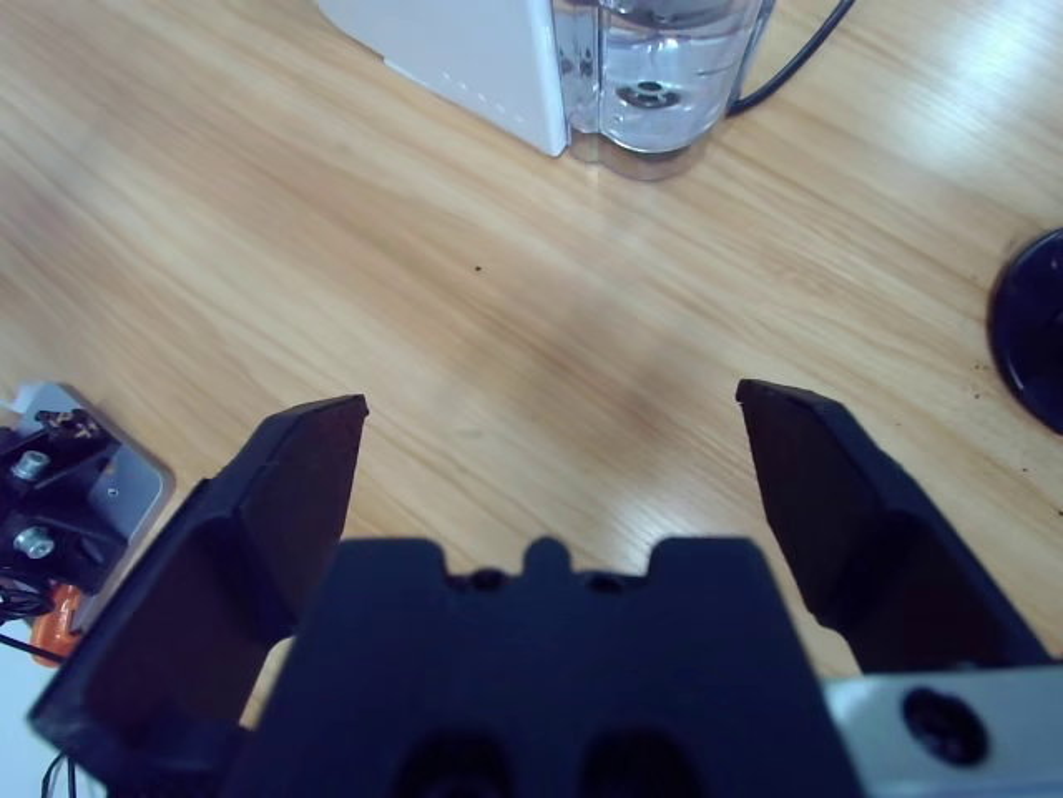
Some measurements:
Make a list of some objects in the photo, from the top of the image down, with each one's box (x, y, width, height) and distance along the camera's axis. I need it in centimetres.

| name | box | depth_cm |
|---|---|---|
| black round object | [988, 229, 75, 205] | 23.4 |
| black round object | [902, 688, 86, 78] | 4.7 |

